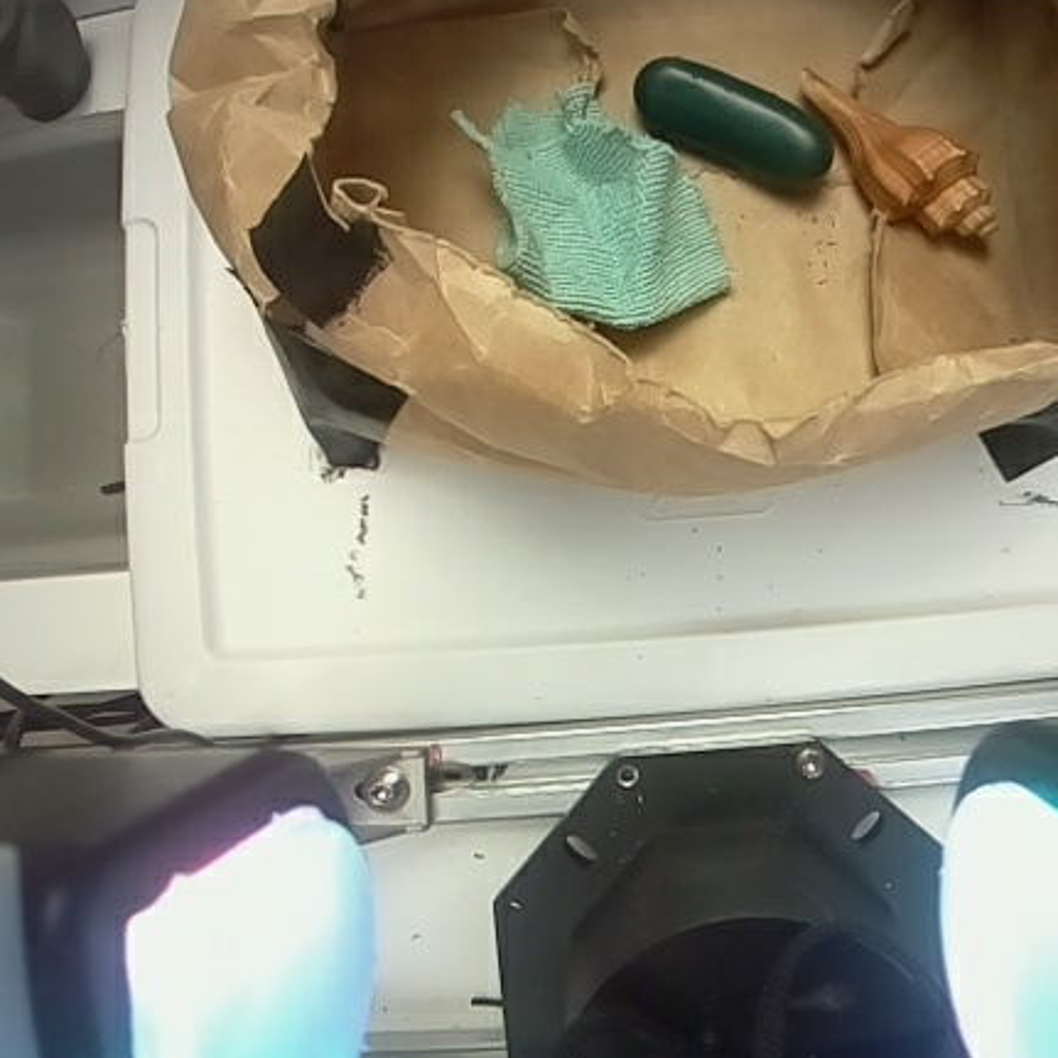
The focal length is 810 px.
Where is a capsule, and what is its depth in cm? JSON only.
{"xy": [732, 121], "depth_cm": 27.3}
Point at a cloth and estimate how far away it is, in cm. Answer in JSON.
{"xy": [612, 217], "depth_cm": 26.5}
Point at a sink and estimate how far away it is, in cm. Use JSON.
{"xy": [1, 379], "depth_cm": 36.8}
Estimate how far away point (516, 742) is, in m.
0.278
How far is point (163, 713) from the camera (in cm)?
28.0
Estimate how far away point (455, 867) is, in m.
0.283
